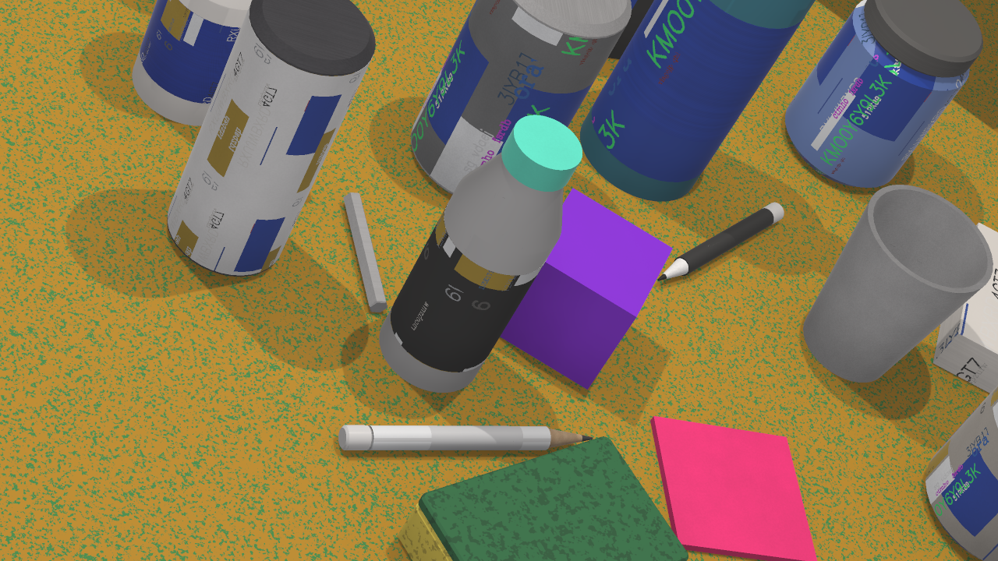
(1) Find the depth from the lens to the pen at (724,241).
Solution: roughly 1.019 meters
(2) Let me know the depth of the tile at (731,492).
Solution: roughly 0.916 meters
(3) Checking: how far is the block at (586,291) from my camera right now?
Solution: roughly 0.893 meters
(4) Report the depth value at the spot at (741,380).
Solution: roughly 0.971 meters
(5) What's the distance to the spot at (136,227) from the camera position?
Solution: roughly 0.887 meters
